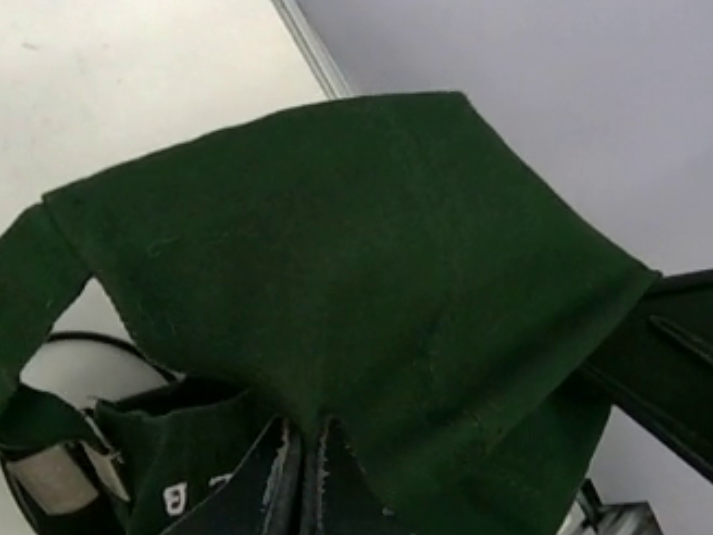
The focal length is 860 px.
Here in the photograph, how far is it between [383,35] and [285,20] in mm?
73

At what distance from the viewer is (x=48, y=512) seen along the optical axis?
0.23 meters

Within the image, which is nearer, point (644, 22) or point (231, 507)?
point (231, 507)

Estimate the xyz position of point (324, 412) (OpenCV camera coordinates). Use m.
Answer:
(-0.005, 0.025, 0.144)

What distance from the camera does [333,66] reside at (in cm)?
64.8

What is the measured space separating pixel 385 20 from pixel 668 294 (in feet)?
1.48

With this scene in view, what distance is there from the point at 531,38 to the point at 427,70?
89mm

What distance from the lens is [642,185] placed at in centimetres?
55.1

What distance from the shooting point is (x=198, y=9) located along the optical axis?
0.57 m

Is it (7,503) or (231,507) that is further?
(7,503)

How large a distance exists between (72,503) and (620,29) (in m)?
0.42

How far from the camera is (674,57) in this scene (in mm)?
502

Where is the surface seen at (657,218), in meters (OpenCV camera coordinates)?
(0.193, -0.031, 0.554)

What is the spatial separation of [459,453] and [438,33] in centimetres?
47.8

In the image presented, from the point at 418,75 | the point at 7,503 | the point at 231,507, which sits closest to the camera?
the point at 231,507

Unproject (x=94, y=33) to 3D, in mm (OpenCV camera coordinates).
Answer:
(-157, -139, 518)

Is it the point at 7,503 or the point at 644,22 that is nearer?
the point at 7,503

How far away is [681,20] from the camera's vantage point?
490 mm

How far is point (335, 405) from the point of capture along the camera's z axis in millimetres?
147

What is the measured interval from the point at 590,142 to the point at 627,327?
36.2cm

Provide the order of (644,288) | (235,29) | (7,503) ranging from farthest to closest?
(235,29)
(7,503)
(644,288)

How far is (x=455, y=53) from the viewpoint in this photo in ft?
1.97

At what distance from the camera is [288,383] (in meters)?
0.14
